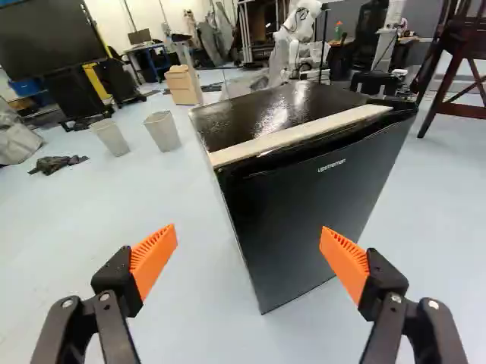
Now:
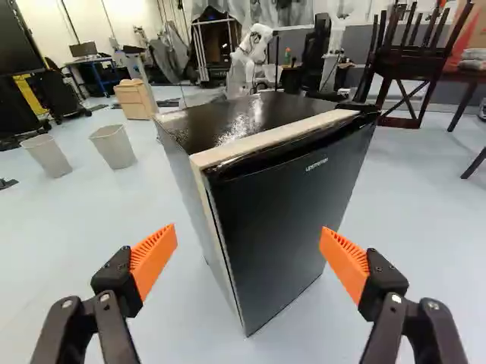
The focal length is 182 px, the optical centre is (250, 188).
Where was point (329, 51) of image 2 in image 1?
[386, 25]
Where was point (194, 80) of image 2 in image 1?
[238, 62]
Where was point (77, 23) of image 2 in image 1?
[134, 9]
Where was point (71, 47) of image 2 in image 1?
[129, 35]
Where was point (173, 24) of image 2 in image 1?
[221, 4]
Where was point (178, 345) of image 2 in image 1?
[203, 309]
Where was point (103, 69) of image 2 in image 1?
[156, 55]
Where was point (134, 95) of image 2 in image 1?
[182, 81]
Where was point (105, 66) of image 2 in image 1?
[158, 52]
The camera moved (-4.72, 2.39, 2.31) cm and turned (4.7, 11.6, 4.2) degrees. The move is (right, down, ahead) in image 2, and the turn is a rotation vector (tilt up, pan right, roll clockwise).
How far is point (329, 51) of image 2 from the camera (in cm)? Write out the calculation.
In image 1: (386, 25)
Lens distortion: too large to triangulate
Depth by eye ≈ 168.0 cm
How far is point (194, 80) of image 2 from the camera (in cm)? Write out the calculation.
In image 1: (238, 62)
Lens distortion: small
Corrected for the turn = (238, 62) rotated by (-4.7, -11.6, -4.2) degrees = (193, 81)
Disparity in x = 193 − 194 = -1 px, too small to triangulate
Depth by eye ≈ 634.6 cm
